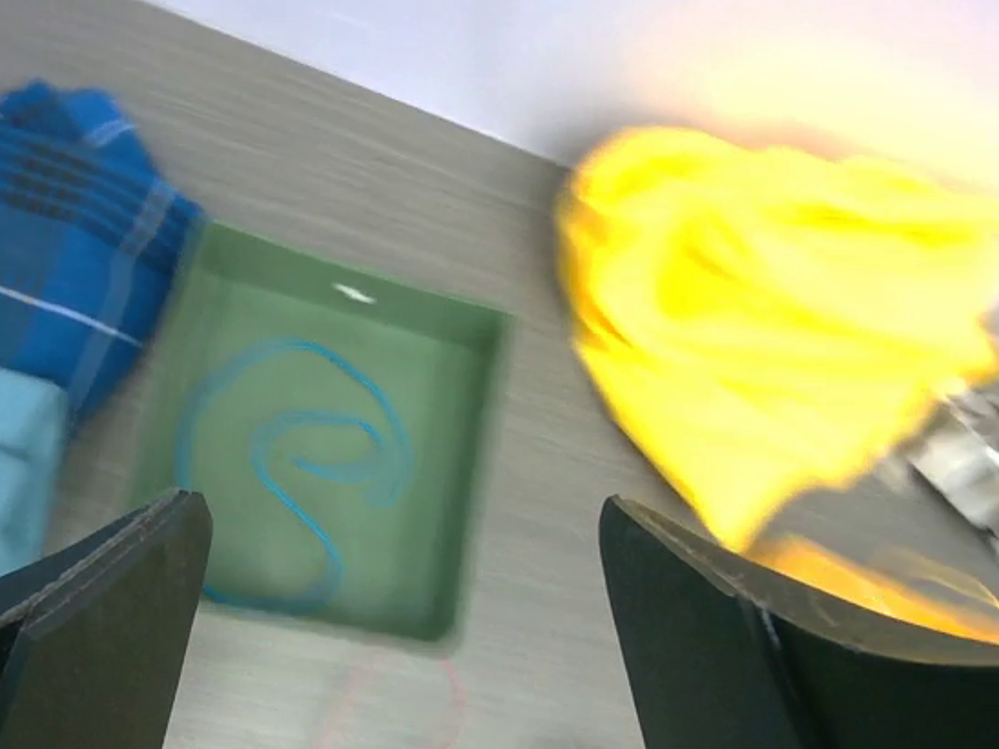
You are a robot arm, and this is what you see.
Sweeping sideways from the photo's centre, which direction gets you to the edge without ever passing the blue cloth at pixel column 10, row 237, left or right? right
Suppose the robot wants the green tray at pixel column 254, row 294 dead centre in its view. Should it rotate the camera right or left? left
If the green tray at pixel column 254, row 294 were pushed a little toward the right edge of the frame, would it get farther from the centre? no
